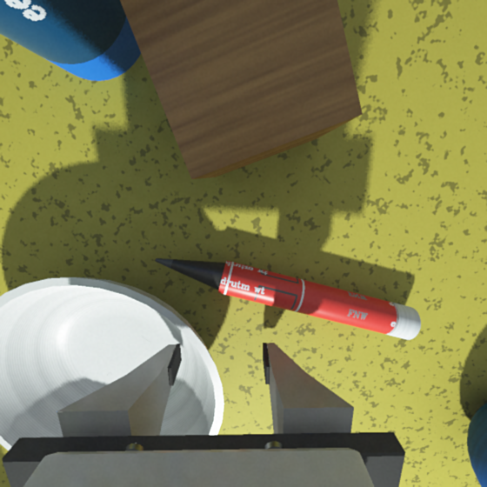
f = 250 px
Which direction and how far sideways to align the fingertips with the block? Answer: Right: 10 mm.
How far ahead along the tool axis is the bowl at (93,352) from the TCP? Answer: 7 mm.
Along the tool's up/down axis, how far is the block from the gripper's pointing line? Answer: Up: 98 mm.
